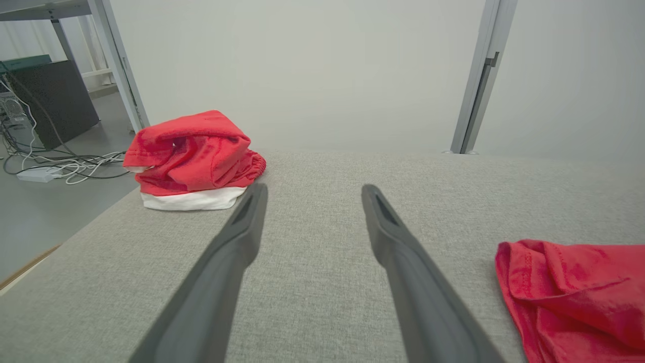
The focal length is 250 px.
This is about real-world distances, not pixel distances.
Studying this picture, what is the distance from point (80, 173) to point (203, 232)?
139.5cm

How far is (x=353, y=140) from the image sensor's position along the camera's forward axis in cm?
74.5

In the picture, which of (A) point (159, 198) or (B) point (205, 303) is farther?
(A) point (159, 198)

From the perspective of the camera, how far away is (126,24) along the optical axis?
670 millimetres

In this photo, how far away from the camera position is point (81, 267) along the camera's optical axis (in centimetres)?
23.7

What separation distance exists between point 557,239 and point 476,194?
0.088m

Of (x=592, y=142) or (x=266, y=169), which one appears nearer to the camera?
(x=266, y=169)

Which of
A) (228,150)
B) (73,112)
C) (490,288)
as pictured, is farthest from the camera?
(73,112)

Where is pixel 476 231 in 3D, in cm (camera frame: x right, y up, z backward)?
(15.7, -5.5, -24.5)

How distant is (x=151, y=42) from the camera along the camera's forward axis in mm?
687

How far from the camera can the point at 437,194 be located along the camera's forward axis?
11.84 inches

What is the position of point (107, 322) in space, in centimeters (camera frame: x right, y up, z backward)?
(-17.0, -11.6, -18.7)

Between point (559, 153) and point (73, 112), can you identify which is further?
point (73, 112)

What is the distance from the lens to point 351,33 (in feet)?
1.962

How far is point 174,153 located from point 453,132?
67.9cm

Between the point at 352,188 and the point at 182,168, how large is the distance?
21.3cm

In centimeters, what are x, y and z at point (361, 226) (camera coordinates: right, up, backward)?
(4.3, -5.3, -26.0)

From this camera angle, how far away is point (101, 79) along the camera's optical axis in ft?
8.497

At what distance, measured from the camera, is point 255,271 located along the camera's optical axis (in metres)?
0.219

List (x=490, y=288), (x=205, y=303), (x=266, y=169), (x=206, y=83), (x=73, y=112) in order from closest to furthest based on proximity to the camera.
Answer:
(x=205, y=303) < (x=490, y=288) < (x=266, y=169) < (x=206, y=83) < (x=73, y=112)

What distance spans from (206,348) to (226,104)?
0.792 metres

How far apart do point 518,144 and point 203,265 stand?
855 millimetres

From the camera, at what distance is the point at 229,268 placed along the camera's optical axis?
69 mm
